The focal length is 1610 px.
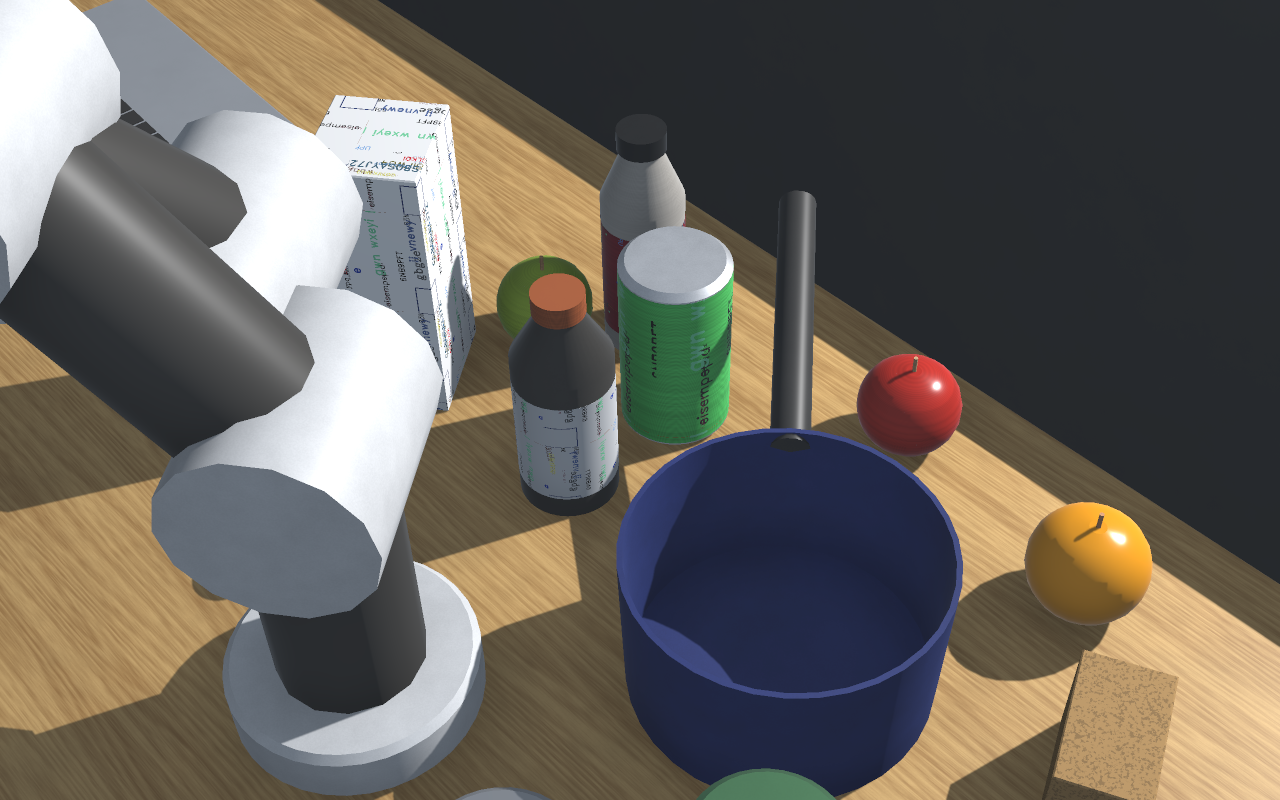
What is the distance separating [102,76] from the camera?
644 millimetres

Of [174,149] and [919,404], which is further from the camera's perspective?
[919,404]

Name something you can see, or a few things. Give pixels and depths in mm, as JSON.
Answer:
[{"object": "pot", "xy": [786, 582], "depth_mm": 896}]

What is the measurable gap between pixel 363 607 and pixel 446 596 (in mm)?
106

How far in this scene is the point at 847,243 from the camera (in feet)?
4.48

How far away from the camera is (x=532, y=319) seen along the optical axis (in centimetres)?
86.4

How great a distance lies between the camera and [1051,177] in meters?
1.15

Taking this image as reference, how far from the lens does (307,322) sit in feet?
2.33

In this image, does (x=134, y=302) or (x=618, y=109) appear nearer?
(x=134, y=302)

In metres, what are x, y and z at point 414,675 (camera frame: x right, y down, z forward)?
(-0.114, 0.139, 0.817)

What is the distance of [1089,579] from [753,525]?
0.18 metres

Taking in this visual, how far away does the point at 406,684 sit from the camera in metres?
0.81

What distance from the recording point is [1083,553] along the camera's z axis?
840mm

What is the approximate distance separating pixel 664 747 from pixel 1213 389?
21.21 inches

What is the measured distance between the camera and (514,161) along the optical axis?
117.6cm

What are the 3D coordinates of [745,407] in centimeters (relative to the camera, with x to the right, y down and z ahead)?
(6.5, 0.5, 99.7)

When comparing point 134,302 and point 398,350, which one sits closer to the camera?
point 134,302

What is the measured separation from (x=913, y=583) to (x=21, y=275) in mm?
479
